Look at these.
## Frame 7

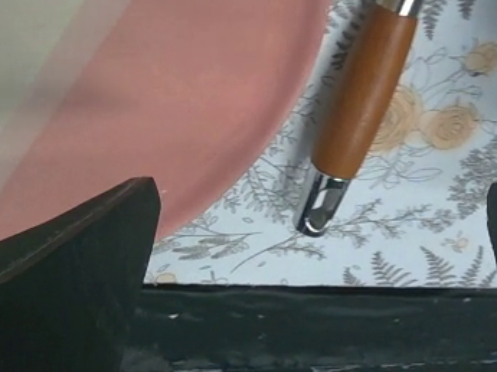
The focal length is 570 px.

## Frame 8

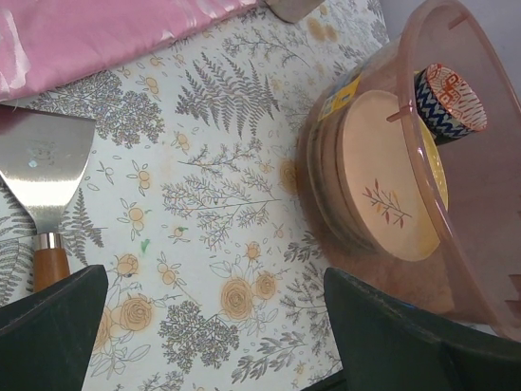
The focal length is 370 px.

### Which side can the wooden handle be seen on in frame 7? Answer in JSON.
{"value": "right"}

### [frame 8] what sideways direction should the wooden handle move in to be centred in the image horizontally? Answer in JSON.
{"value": "right"}

